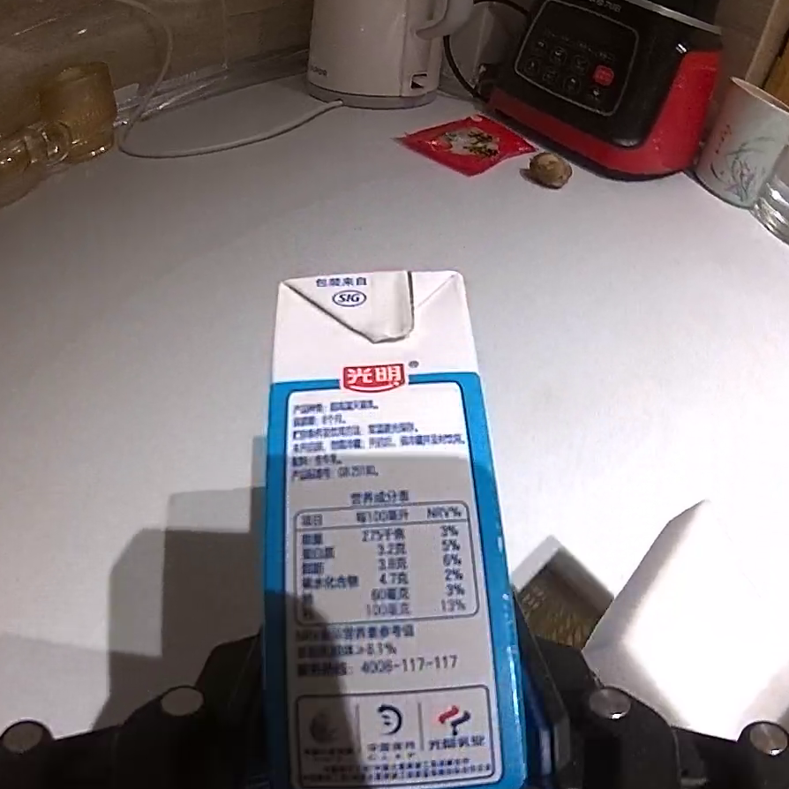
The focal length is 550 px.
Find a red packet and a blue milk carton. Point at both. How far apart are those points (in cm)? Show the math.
Red packet: at (473, 143), depth: about 43.0 cm
Blue milk carton: at (390, 617), depth: about 7.8 cm
Offset across the image: about 33.2 cm
Depth offset = 43.0 - 7.8 = 35.2 cm
Total distance = sqrt(offset across the image^2 + depth offset^2) = sqrt(33.2^2 + 35.2^2) = 48.4 cm
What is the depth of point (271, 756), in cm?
7.0
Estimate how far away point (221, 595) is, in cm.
20.8
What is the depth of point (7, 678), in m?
0.175
